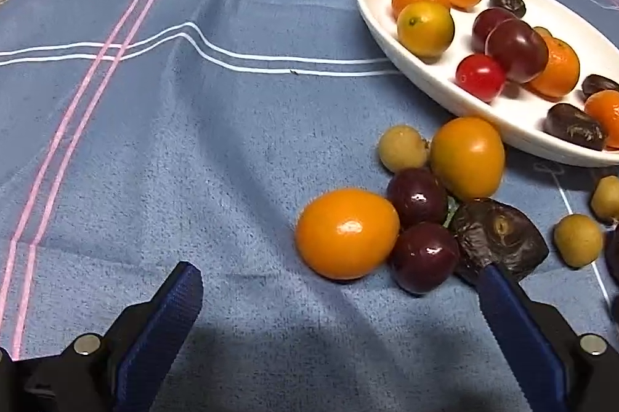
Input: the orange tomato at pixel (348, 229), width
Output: 35 mm
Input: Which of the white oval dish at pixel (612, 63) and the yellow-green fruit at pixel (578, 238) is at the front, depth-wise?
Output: the yellow-green fruit
